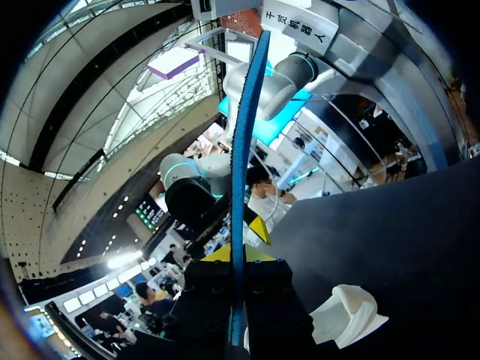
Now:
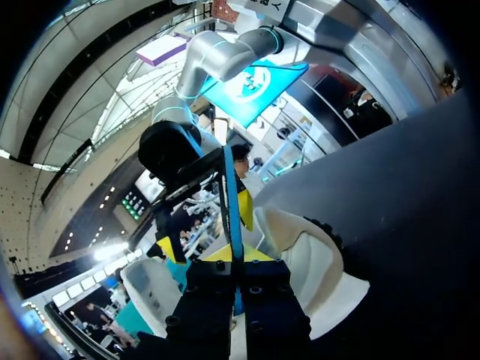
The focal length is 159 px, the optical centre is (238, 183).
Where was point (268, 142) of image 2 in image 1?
[283, 152]
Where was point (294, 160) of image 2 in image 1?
[309, 169]
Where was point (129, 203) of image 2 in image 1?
[143, 212]
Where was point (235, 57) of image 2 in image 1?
[280, 93]
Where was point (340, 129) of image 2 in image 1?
[355, 140]
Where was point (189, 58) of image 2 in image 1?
[227, 90]
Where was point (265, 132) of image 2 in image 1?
[279, 142]
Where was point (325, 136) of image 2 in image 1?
[342, 149]
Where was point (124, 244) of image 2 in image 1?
[137, 253]
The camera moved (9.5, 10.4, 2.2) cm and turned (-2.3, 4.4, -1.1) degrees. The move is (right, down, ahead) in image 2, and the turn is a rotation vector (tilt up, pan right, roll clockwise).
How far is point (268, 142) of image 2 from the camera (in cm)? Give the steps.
In image 1: (283, 152)
Lens distortion: small
With the camera's turn undone = (283, 152) rotated by (2.3, -4.4, 1.1) degrees = (271, 147)
Shift in y = 147 − 142 = 5 px, too small to triangulate
Estimated depth ≈ 451.9 cm
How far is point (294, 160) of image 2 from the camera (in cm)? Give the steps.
In image 1: (309, 169)
Lens distortion: too large to triangulate
Estimated depth ≈ 429.2 cm
